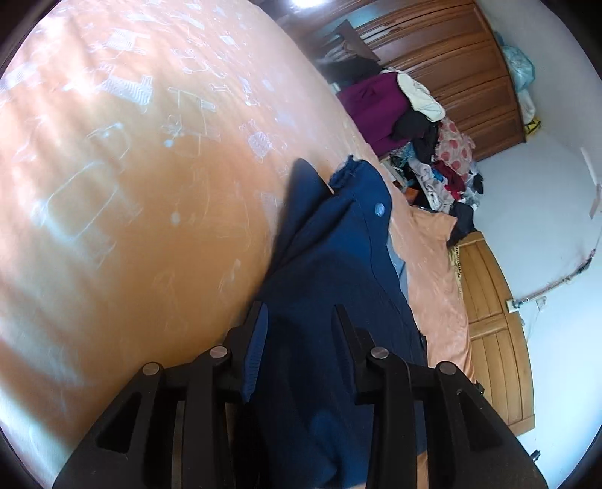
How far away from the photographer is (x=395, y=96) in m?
0.996

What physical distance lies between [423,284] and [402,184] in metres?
0.972

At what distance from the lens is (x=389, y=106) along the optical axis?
3.436ft

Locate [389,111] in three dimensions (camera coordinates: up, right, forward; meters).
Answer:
(0.807, 0.510, 1.070)

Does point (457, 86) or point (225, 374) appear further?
point (457, 86)

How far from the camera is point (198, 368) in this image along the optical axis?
6.2cm

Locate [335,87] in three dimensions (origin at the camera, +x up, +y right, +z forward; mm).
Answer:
(950, 206, 1077)

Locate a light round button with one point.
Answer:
[379,208]

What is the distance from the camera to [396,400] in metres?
0.052

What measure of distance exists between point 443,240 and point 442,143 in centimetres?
68.8

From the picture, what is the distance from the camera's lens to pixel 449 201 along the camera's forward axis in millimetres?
1311

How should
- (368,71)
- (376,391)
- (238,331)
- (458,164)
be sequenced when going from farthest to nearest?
(458,164) → (368,71) → (238,331) → (376,391)

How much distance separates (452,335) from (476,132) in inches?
74.15

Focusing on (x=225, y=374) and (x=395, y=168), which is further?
(x=395, y=168)

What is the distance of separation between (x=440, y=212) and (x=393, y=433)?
1.528m

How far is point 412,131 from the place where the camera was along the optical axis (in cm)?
115.2

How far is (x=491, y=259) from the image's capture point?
46.55 inches

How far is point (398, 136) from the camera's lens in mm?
1201
